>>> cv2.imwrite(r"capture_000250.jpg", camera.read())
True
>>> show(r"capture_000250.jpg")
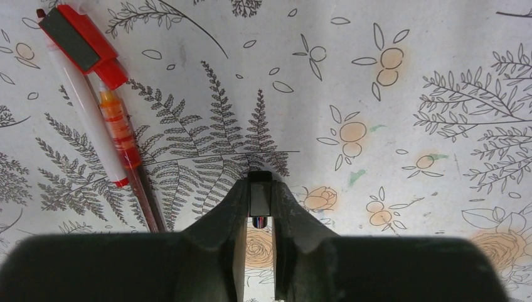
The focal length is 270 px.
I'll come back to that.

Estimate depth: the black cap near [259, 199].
14.4cm

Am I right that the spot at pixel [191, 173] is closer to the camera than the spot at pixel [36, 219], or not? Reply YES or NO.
YES

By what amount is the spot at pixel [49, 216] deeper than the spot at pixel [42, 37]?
5.5cm

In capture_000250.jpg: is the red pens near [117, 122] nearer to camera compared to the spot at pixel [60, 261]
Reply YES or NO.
NO

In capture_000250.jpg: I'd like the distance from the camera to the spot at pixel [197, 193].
15.7cm

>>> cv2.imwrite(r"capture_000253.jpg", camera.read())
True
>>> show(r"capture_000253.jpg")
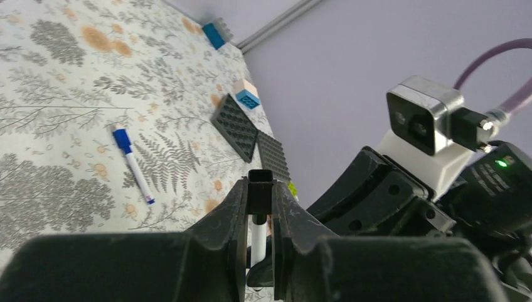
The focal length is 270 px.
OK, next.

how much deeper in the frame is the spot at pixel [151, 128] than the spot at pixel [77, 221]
13.5cm

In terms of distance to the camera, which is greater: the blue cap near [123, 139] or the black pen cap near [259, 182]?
The blue cap

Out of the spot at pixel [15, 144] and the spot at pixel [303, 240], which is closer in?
The spot at pixel [303, 240]

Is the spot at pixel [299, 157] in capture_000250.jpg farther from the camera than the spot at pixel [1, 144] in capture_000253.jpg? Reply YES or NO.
NO

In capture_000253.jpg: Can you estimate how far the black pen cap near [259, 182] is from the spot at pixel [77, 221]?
23.8cm

